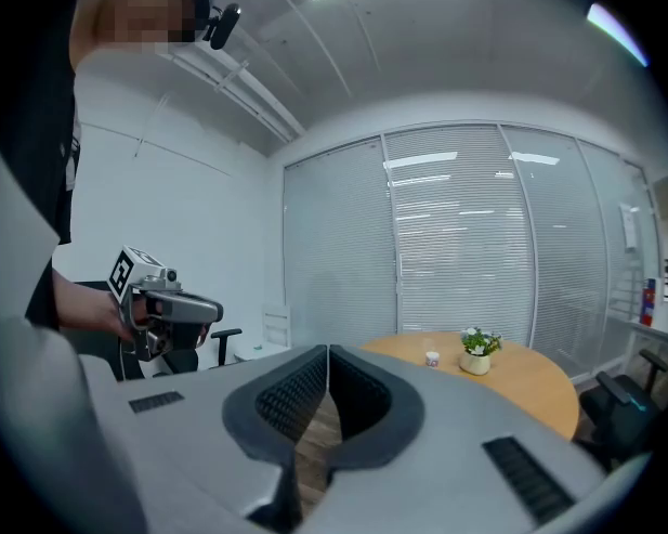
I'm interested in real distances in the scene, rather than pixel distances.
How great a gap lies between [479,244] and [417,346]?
2.824ft

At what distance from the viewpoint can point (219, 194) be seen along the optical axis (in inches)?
49.54

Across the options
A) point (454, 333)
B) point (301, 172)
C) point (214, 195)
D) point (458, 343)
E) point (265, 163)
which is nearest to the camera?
point (458, 343)

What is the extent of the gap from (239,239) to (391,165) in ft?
5.11

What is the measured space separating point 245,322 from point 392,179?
6.182 ft

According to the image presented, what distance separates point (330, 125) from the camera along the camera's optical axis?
1456mm

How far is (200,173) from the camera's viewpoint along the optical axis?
42.37 inches

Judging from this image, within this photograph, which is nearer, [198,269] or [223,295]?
[198,269]

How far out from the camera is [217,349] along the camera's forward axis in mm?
1147

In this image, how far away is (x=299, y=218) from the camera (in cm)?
156.9

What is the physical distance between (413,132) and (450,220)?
875mm

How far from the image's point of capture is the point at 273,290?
1.64 meters

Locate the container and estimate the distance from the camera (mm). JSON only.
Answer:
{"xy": [430, 361], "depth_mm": 573}

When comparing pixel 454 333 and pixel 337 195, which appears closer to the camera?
pixel 454 333

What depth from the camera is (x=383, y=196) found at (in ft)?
4.14

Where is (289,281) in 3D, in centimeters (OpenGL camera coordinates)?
(-44.2, -14.0, -159.0)

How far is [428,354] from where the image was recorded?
1.957 feet

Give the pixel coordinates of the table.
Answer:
(531, 387)

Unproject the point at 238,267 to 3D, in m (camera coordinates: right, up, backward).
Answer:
(-0.922, 0.001, -1.447)
